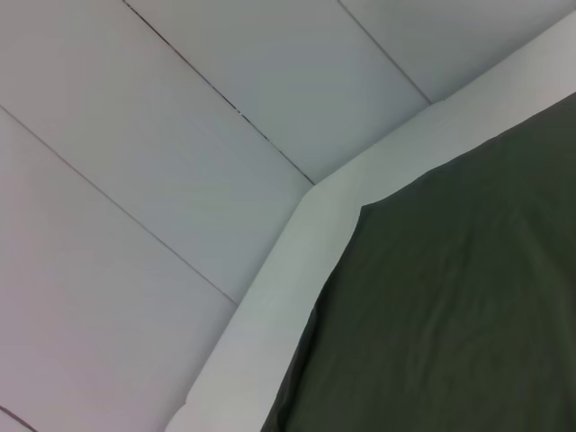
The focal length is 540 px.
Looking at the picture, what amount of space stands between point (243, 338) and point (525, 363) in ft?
1.971

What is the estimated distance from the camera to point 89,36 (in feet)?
3.652

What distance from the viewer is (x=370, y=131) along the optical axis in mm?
1147

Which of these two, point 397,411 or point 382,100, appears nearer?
point 397,411

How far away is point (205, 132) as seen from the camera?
121.0cm

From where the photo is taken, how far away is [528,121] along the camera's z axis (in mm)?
673

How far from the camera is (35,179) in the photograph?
0.963 metres

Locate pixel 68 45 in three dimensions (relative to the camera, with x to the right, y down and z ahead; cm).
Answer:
(-43.9, -33.9, 107.9)

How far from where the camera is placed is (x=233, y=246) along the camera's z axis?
3.812 ft

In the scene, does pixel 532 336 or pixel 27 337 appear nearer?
pixel 532 336

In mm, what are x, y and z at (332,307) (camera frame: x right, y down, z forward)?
(54, 121, 739)

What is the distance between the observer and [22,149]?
96.5cm

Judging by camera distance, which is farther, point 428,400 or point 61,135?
point 61,135

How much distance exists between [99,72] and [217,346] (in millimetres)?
593

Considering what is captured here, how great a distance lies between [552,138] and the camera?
60.5 centimetres

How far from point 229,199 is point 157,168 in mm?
168

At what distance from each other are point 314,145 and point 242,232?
0.263 metres

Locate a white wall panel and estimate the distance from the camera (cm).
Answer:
(179,135), 116.8 cm
